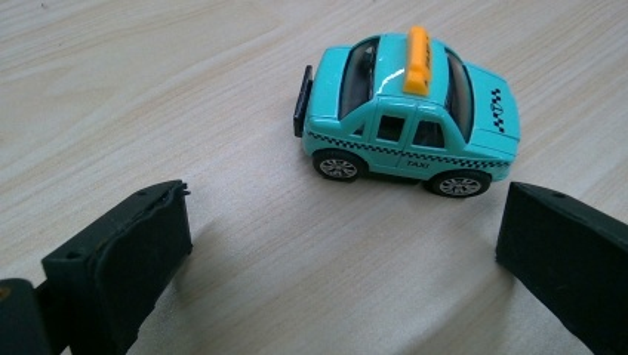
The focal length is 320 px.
Query: Looking at this picture, how long is the teal toy taxi at (411,111) (centimetres)? Round it.
Result: 7cm
Query: Set the gripper width for the teal toy taxi at (411,111): how wide is it (centimetres)? Round it.
Result: 4cm
Query: what depth is the teal toy taxi at (411,111) at
I need it in centimetres. Round it.
Result: 8cm
